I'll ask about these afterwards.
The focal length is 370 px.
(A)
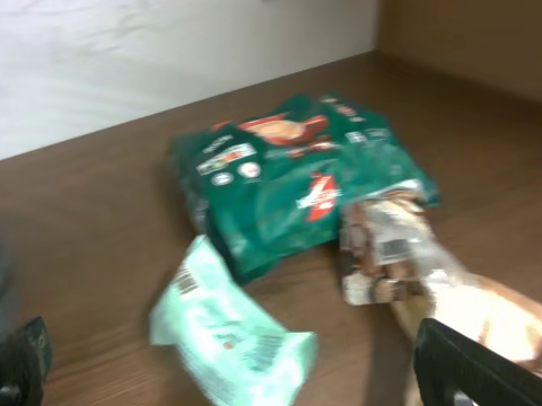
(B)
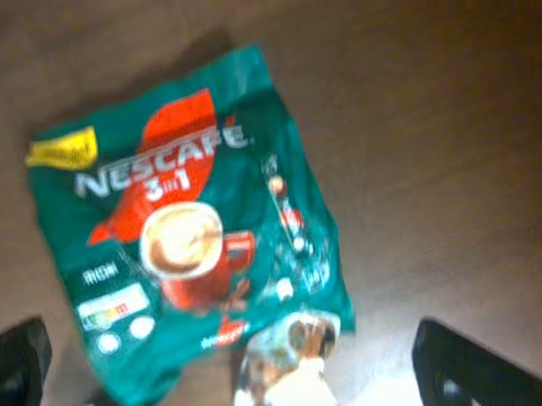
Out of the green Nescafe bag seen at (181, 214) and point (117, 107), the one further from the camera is point (117, 107).
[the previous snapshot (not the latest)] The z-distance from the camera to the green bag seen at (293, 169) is 31.3 cm.
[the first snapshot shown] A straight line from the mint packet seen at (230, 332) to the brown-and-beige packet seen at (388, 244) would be 13.2 cm long.
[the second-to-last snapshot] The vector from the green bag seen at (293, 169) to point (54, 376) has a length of 24.2 cm.
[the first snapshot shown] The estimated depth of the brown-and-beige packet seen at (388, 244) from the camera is 28.1 cm.
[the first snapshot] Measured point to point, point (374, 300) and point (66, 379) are 23.4 cm apart.
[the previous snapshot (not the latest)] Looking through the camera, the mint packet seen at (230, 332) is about 23.5 cm away.
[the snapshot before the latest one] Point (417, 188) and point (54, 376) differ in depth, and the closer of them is point (54, 376).
